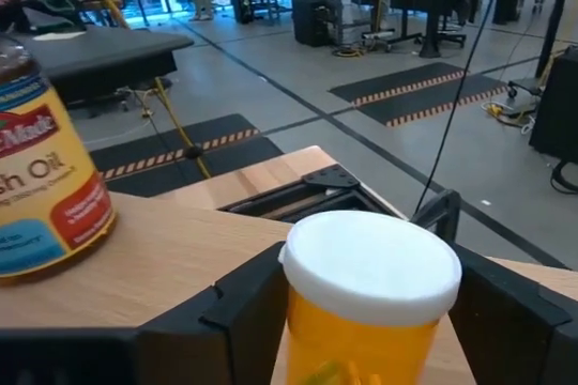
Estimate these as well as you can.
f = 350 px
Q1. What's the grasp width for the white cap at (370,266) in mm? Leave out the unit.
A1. 41

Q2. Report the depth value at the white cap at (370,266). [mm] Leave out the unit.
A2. 80

